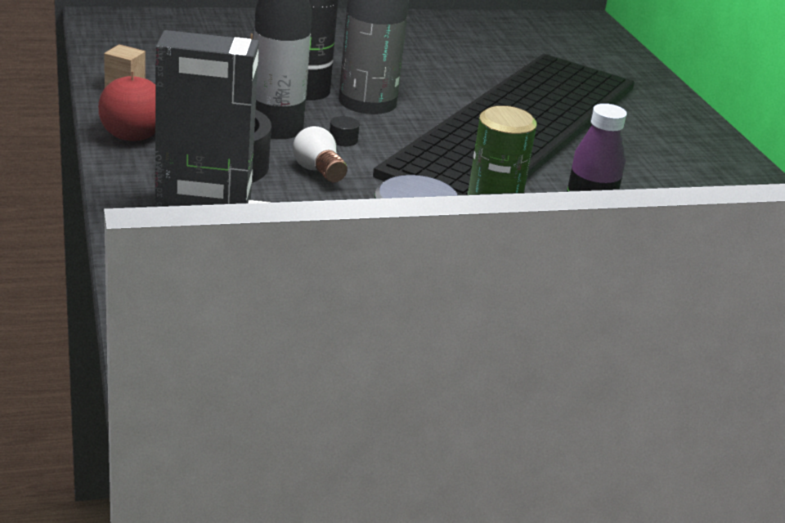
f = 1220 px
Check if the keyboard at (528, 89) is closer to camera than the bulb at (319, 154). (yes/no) no
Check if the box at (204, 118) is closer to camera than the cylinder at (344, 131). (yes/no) yes
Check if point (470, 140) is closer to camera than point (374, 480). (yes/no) no
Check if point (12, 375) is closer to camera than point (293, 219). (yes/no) no
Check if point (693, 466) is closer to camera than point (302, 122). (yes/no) yes
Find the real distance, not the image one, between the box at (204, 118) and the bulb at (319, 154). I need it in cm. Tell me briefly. The distance is about 16 cm.
